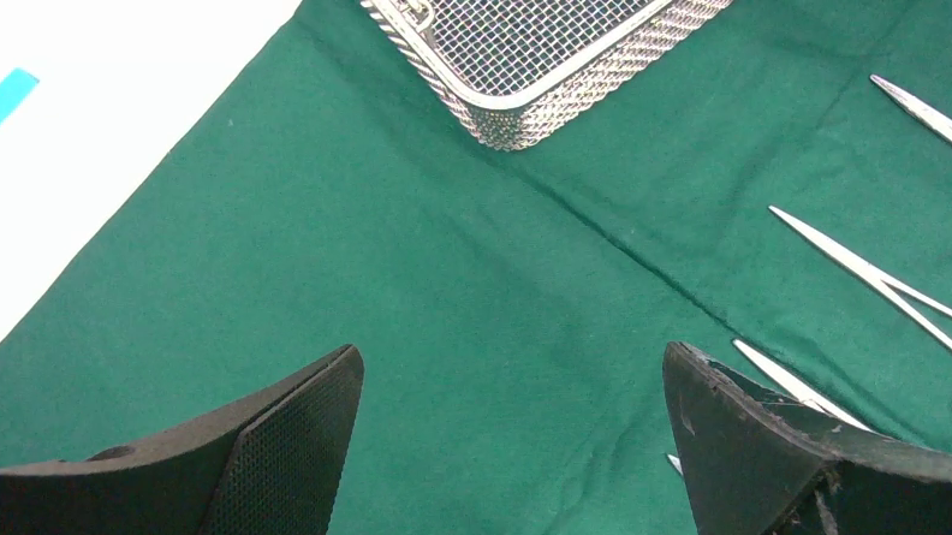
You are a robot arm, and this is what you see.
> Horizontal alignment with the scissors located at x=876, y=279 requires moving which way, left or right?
Right.
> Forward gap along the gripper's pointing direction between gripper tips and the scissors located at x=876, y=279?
9.3 centimeters.
